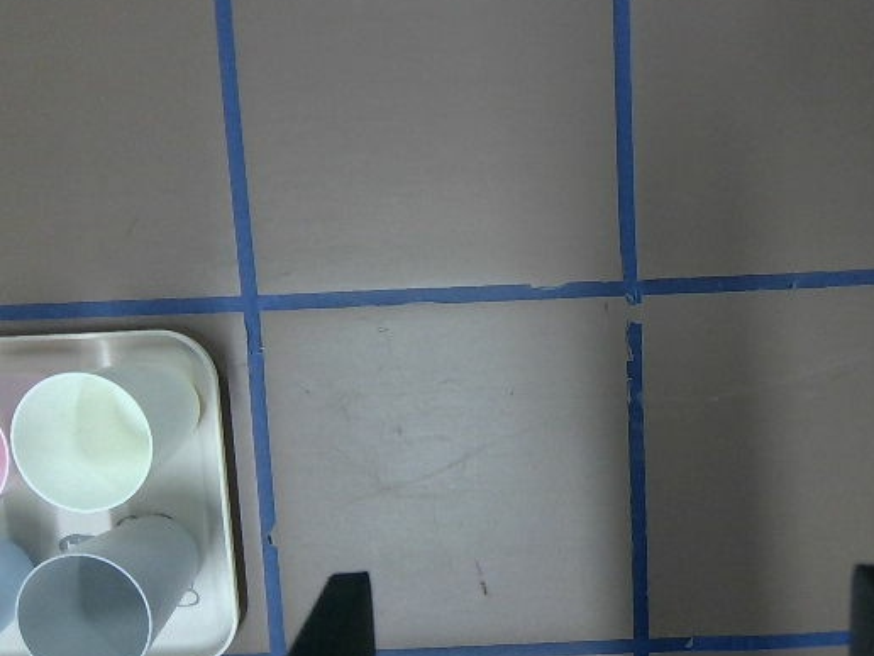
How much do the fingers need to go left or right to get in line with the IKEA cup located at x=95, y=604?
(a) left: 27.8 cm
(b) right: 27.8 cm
a
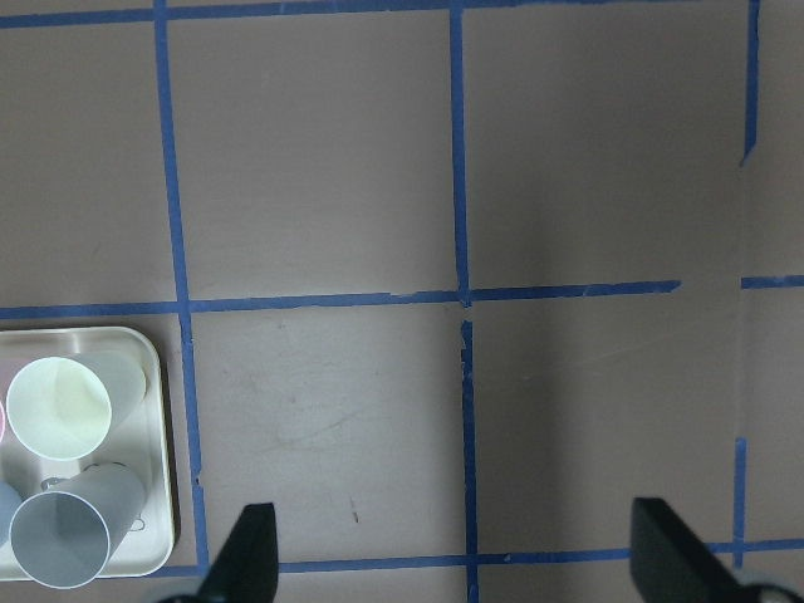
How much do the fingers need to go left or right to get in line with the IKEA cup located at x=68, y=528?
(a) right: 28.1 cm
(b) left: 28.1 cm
b
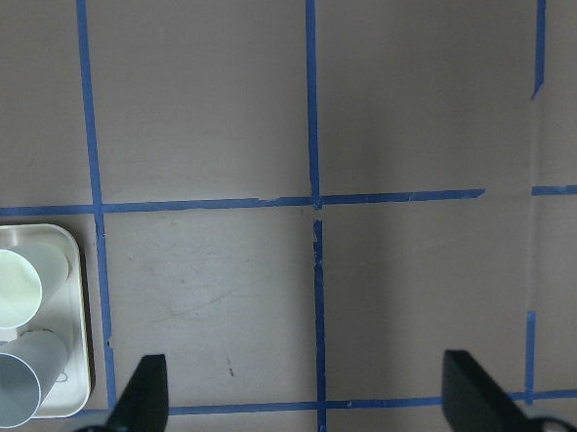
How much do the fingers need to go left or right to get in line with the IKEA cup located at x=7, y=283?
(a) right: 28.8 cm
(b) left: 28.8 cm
b
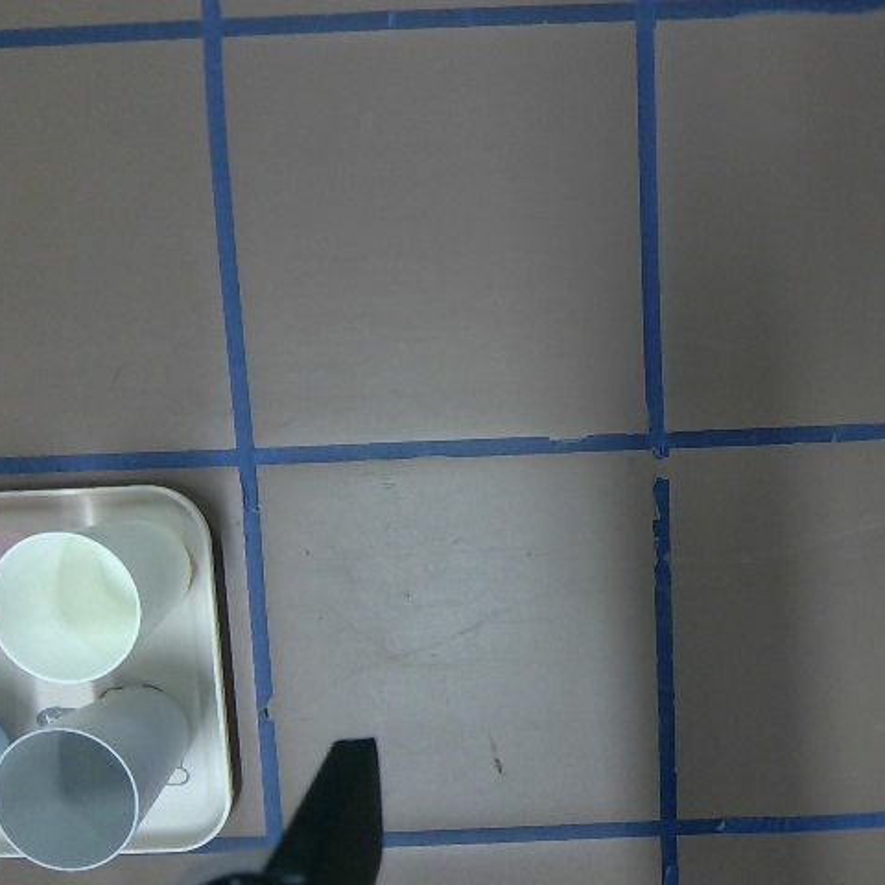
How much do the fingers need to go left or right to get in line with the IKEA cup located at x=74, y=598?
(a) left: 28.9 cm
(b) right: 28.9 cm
a
